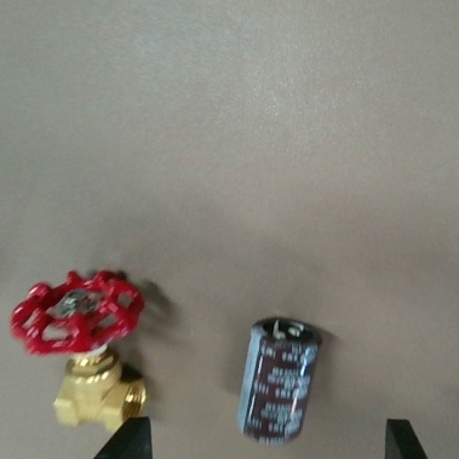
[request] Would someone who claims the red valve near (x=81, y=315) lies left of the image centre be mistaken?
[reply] no
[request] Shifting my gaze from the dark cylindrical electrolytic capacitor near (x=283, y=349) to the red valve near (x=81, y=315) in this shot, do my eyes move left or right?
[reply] left
